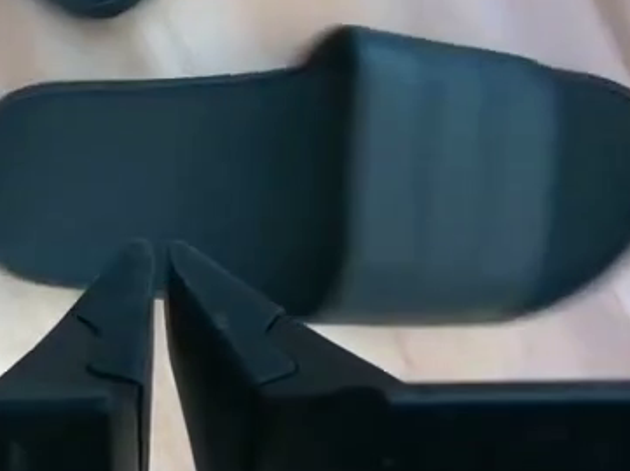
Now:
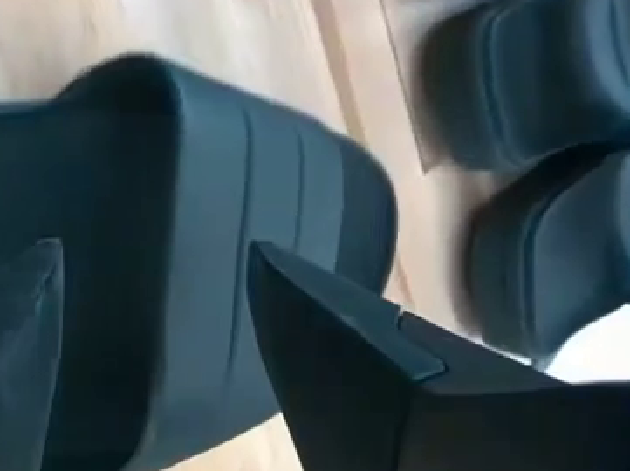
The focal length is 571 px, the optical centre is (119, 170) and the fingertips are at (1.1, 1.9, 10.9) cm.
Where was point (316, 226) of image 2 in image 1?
[504, 144]
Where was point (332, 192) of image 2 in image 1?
[528, 115]
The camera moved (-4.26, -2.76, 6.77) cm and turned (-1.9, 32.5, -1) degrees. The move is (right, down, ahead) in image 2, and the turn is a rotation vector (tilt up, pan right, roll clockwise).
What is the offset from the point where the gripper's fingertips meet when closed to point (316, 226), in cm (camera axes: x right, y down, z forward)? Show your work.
In image 1: (504, 144)
Lens distortion: small
Corrected for the turn = (504, 144) rotated by (1.9, -32.5, 1) degrees = (135, 134)
Shift in x = 135 - 316 = -181 px
Pixels from centre = 135 - 119 = 16 px
Depth = (focal length * move right - pixels from centre * move ahead) / shift = (571 * (-4.26) - 16 * 6.77) / (-181) = (-2432.46 - 108.32) / (-181) = -2540.78 / (-181) = 14.0 cm
Right of the camera = (x - centre x) * depth / focal length = (316 - 119) * 14.0 / 571 = 4.8 cm
Down from the camera = (y - centre y) * depth / focal length = (226 - 170) * 14.0 / 571 = 1.4 cm
From the fingertips = (right, down, depth) - fingertips = (4.8, 1.4, 14.0) - (1.1, 1.9, 10.9) = (3.7, -0.5, 3.1) cm
Would closing now pinch that exact spot? no
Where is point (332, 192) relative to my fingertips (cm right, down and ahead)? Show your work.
In image 1: (528, 115)
Lens distortion: small
Corrected for the turn = (528, 115) rotated by (1.9, -32.5, 1) degrees = (151, 111)
Shift in x = 151 - 332 = -181 px
Pixels from centre = 151 - 119 = 32 px
Depth = (focal length * move right - pixels from centre * move ahead) / shift = (571 * (-4.26) - 32 * 6.77) / (-181) = (-2432.46 - 216.64) / (-181) = -2649.1 / (-181) = 14.6 cm
Right of the camera = (x - centre x) * depth / focal length = (332 - 119) * 14.6 / 571 = 5.4 cm
Down from the camera = (y - centre y) * depth / focal length = (192 - 170) * 14.6 / 571 = 0.6 cm
From the fingertips = (right, down, depth) - fingertips = (5.4, 0.6, 14.6) - (1.1, 1.9, 10.9) = (4.3, -1.3, 3.7) cm
Would closing now pinch that exact spot? no
